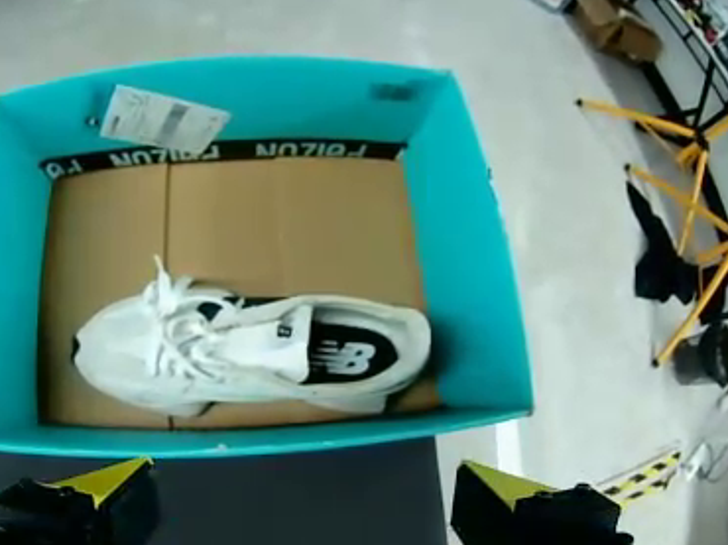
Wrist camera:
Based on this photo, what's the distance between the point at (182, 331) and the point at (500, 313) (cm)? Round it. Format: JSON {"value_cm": 23}
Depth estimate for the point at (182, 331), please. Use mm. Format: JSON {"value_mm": 276}
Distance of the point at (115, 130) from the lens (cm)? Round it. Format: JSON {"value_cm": 32}
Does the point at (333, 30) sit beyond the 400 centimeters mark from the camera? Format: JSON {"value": false}
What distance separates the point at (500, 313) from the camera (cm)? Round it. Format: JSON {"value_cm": 29}
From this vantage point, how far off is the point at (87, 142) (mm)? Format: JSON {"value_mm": 328}
